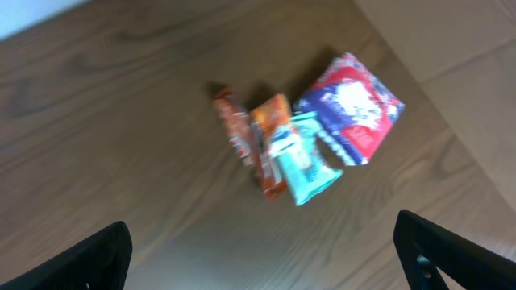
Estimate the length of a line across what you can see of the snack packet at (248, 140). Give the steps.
Actual size ≈ 16.9 cm
Endpoints: (219, 93), (280, 192)
Size in the image = √((280 - 219)² + (192 - 93)²) = 116 px
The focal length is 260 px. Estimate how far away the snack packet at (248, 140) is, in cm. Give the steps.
Distance from the camera = focal length × actual size / size in the image = 260 × 16.9 / 116 = 37.9 cm
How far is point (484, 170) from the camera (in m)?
0.483
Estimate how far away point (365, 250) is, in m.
0.411
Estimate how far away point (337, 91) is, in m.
0.376
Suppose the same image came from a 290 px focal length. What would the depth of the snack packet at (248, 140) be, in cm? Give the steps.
Distance from the camera = focal length × actual size / size in the image = 290 × 16.9 / 116 = 42.2 cm
